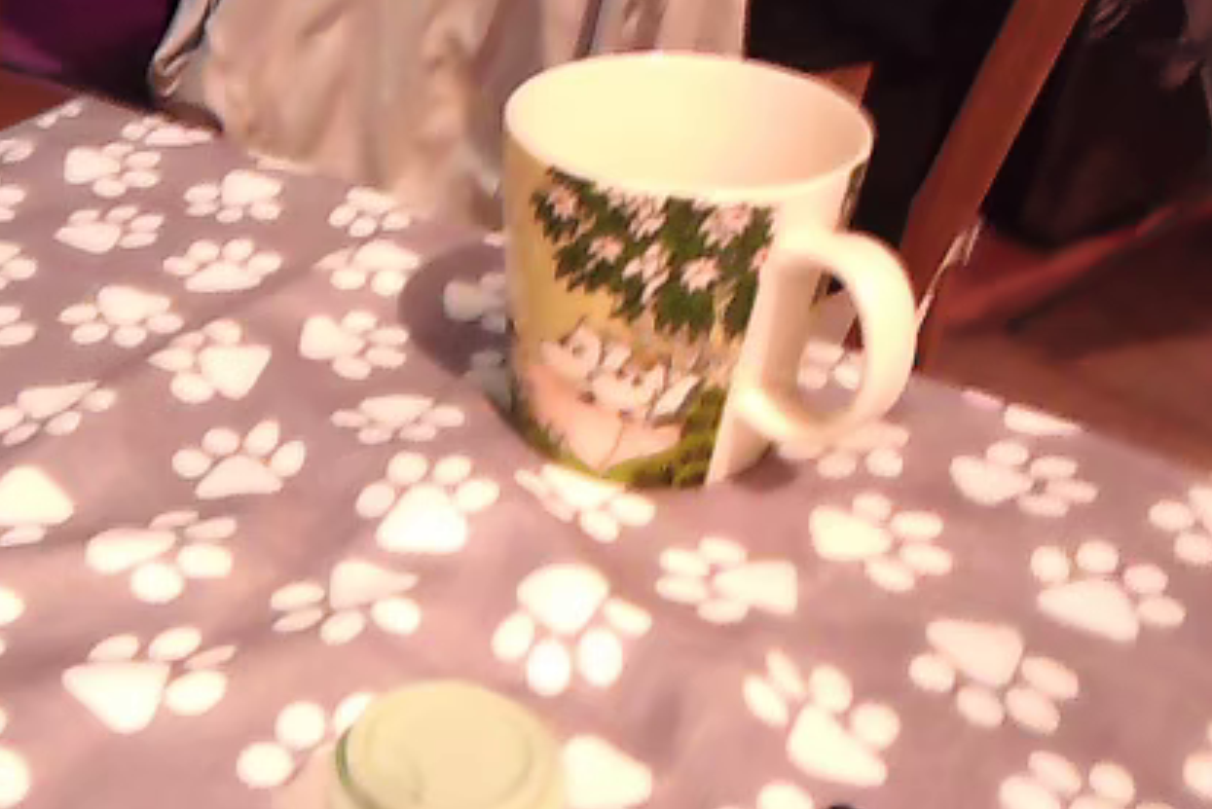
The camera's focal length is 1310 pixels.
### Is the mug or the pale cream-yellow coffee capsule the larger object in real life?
mug

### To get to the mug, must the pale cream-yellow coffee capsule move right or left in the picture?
right

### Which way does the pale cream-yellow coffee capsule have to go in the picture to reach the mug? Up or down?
up

